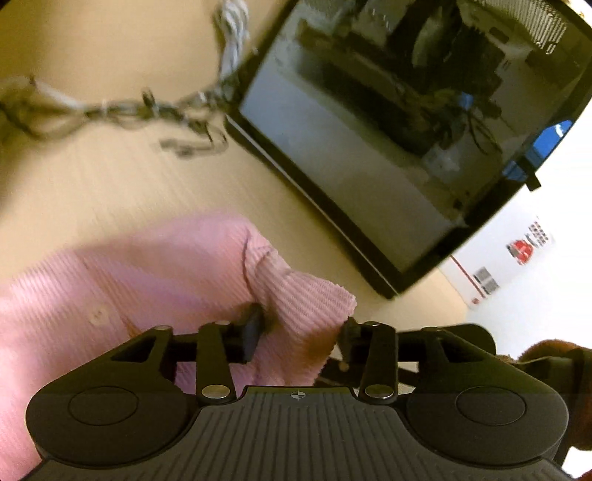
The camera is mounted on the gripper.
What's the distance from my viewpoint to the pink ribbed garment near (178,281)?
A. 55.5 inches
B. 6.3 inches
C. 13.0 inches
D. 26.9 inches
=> B
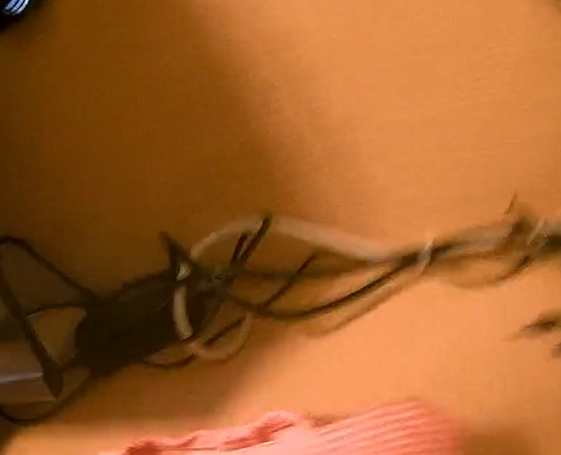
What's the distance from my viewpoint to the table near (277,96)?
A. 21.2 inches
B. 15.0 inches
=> B
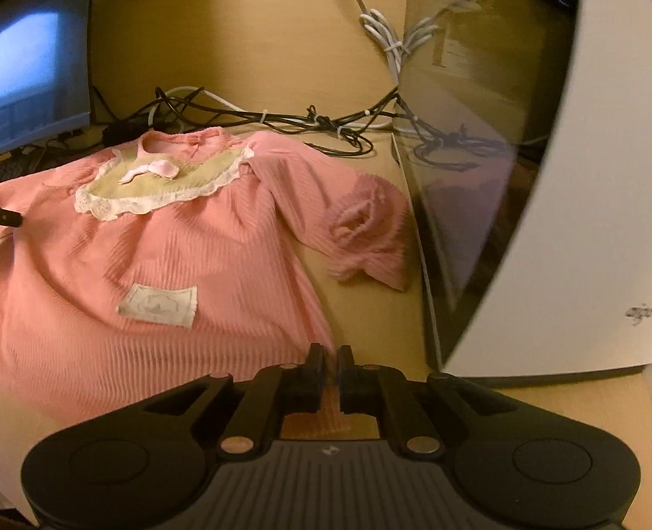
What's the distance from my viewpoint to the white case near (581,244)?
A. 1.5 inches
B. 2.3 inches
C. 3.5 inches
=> C
